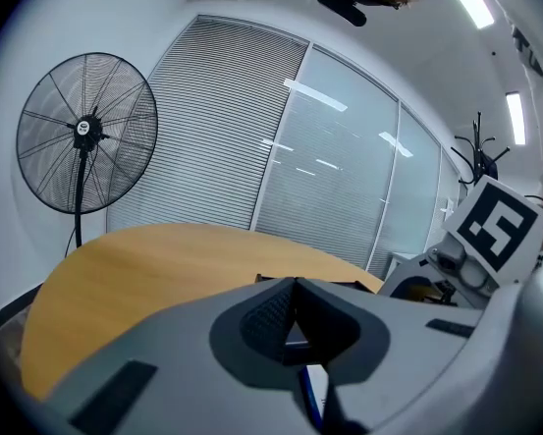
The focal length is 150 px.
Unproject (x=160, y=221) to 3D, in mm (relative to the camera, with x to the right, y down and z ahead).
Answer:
(-721, 35, 866)

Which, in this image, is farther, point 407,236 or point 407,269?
point 407,236

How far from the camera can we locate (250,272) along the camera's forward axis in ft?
1.354

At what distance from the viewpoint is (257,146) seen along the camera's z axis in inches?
34.74

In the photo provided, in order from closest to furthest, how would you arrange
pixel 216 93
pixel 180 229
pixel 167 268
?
pixel 167 268 < pixel 180 229 < pixel 216 93

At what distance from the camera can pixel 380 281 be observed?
0.502 metres

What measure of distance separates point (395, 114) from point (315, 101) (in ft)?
3.096

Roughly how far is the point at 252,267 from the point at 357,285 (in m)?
0.293

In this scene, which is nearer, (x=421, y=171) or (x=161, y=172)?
(x=161, y=172)

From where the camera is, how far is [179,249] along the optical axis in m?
0.414

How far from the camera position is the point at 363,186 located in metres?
1.041

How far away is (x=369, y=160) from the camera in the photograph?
1011 mm

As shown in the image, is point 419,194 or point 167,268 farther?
point 419,194

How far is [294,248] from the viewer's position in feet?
2.354

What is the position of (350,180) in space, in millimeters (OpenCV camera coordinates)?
(599, -284, 1012)

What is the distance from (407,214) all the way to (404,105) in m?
1.229

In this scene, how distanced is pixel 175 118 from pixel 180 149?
22.3cm

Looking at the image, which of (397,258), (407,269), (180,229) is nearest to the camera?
(407,269)

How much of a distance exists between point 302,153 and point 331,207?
1.447ft

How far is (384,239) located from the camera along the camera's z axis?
1.174 meters

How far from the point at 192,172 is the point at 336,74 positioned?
4.460ft

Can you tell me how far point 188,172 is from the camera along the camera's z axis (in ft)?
2.784

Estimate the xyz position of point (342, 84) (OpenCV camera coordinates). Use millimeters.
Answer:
(554, -1097, 861)
